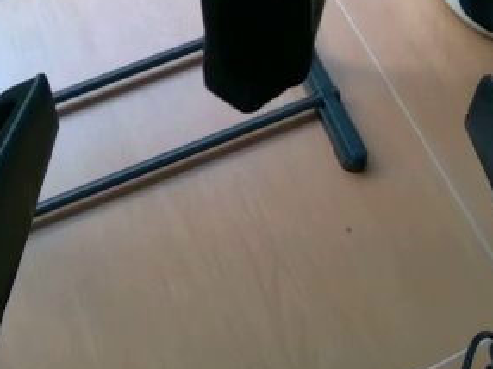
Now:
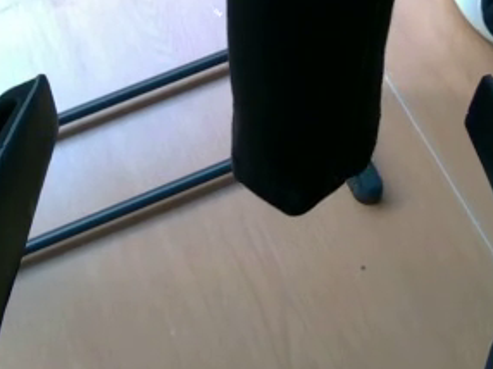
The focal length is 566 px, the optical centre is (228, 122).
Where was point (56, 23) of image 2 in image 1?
[65, 5]
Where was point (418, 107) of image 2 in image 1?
[401, 84]
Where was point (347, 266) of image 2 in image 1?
[334, 229]
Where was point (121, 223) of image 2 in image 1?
[125, 189]
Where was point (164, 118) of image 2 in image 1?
[166, 93]
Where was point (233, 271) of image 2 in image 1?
[229, 233]
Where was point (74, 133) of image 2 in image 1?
[82, 106]
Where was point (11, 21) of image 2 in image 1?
[23, 3]
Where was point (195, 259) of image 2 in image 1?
[194, 222]
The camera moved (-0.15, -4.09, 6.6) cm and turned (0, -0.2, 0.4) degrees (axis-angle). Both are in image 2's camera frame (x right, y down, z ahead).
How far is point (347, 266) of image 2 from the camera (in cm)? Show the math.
Same point in image 1: (334, 229)
Lens distortion: small
With the camera's turn undone = (334, 229) rotated by (0, 0.2, -0.4) degrees = (337, 228)
Disparity in y = 228 − 266 = -38 px
Pixels from centre = 228 − 122 = 106 px
Depth = (focal length × move down − pixels from centre × move ahead) ÷ disparity = (566 × (-4.09) − 106 × 6.6) ÷ (-38) = (-2314.94 − 699.6) ÷ (-38) = -3014.54 ÷ (-38) = 79.3 cm
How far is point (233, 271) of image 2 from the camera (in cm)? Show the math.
Same point in image 1: (229, 233)
Lens distortion: small
With the camera's turn undone = (229, 233) rotated by (0, 0.2, -0.4) degrees = (232, 233)
Disparity in y = 233 − 271 = -38 px
Pixels from centre = 233 − 122 = 111 px
Depth = (focal length × move down − pixels from centre × move ahead) ÷ disparity = (566 × (-4.09) − 111 × 6.6) ÷ (-38) = (-2314.94 − 732.6) ÷ (-38) = -3047.54 ÷ (-38) = 80.2 cm
